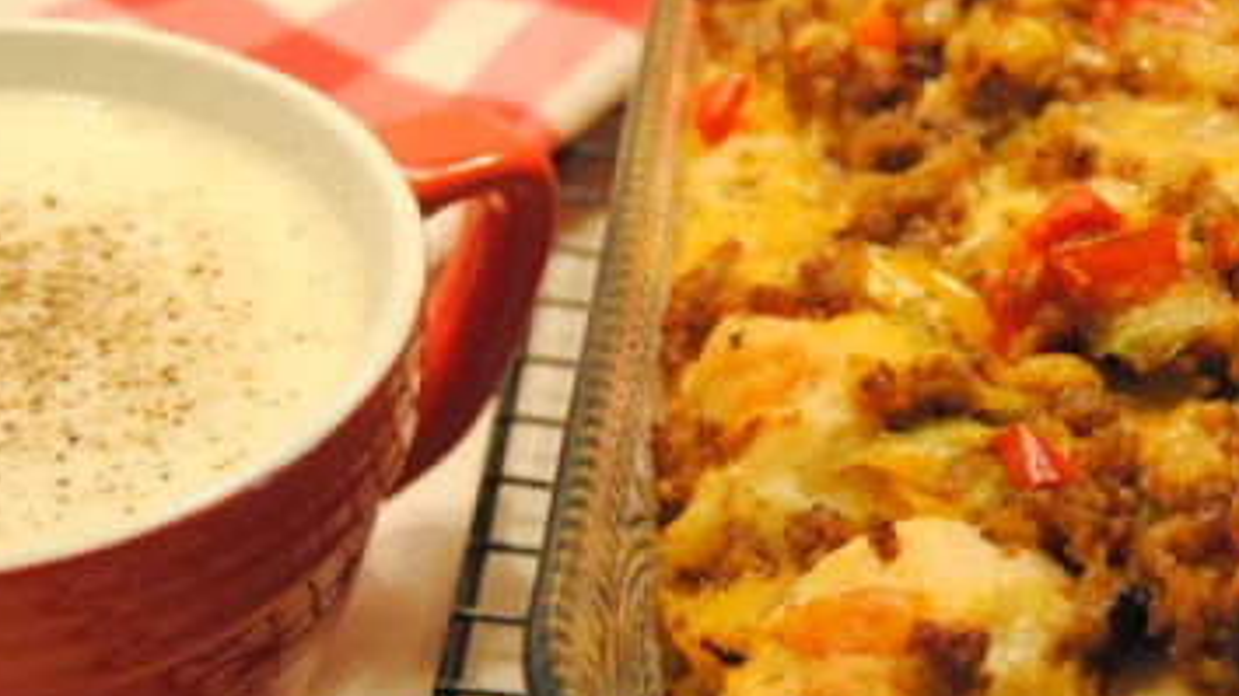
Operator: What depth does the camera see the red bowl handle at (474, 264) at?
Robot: 444 mm
